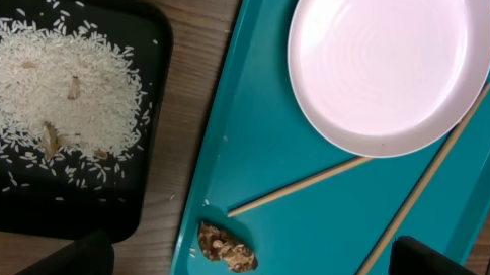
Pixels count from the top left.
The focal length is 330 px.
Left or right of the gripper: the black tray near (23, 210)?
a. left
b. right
a
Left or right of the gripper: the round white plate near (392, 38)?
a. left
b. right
b
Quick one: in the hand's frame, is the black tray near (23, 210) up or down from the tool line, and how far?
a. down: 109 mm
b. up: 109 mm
a
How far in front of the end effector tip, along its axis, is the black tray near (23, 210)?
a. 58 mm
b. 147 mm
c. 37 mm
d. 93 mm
b
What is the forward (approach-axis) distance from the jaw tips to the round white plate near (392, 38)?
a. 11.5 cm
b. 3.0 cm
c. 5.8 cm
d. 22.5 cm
d
